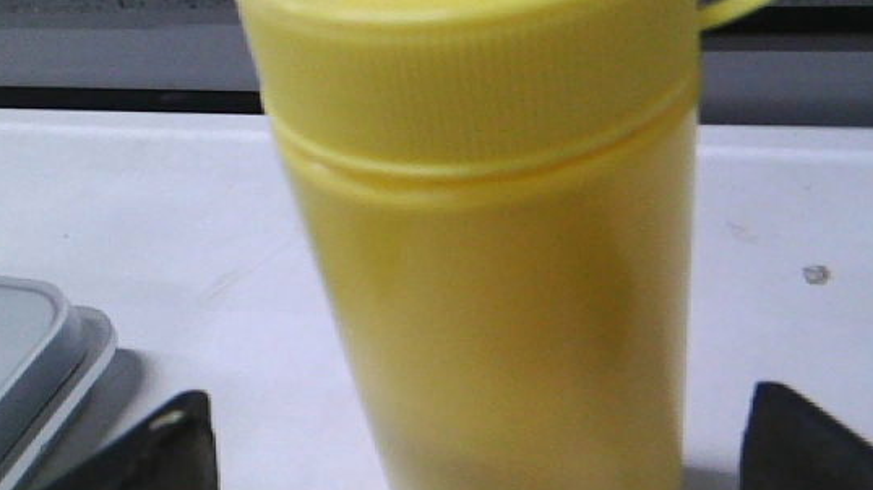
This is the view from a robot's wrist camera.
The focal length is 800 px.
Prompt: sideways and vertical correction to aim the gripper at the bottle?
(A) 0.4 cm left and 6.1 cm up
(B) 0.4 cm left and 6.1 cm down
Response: A

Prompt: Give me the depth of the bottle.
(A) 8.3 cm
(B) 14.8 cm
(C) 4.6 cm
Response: A

